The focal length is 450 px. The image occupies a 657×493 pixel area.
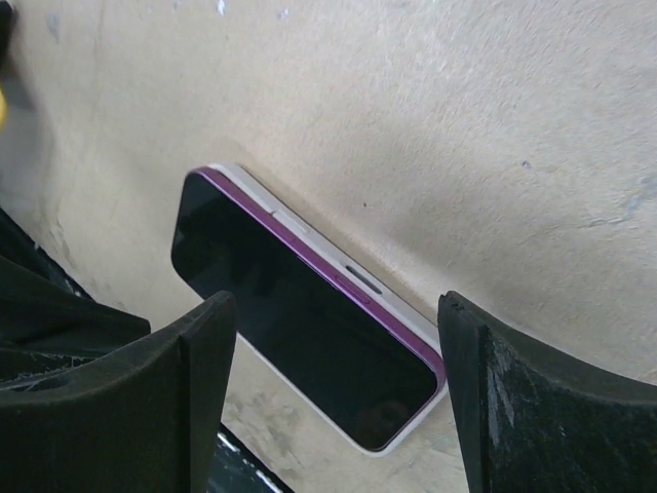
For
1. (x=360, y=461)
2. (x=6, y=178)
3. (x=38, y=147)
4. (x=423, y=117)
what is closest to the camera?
(x=423, y=117)

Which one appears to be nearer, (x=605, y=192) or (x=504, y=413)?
(x=504, y=413)

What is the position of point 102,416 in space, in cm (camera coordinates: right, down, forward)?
(-3.4, 2.5, 6.6)

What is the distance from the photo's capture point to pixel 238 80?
0.686ft

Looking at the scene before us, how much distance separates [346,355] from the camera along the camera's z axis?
192mm

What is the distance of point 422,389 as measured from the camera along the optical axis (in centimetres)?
17.3

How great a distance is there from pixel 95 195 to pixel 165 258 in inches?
3.01

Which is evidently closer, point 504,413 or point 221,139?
point 504,413

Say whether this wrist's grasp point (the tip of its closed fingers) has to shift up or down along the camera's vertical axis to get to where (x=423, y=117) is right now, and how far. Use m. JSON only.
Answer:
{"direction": "up", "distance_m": 0.065}

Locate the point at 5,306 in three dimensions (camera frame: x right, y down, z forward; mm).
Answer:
(-118, 22, 164)

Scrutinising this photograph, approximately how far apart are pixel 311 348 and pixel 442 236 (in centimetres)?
7.9

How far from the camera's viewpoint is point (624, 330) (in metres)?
0.141

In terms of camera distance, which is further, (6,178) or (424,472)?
(6,178)

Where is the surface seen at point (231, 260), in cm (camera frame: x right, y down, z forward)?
(-4.6, 0.7, 21.6)

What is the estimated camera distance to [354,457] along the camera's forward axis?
0.742ft

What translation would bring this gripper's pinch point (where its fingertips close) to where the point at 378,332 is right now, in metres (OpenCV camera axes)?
(0.017, 0.016, 0.027)

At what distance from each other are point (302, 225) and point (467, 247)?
0.071 meters

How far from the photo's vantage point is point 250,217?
0.198 meters

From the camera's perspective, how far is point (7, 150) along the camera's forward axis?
36.8cm

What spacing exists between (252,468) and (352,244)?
171mm

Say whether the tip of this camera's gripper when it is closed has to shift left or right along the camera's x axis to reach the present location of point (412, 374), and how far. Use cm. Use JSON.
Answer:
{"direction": "right", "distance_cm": 3.0}

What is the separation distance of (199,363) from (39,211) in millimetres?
326

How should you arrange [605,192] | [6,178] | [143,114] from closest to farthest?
[605,192] → [143,114] → [6,178]

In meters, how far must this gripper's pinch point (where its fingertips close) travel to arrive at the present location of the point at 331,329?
0.046

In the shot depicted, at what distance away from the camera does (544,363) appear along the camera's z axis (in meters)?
0.084

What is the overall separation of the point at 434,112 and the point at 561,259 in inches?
2.65

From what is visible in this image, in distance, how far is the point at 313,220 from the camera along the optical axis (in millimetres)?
203
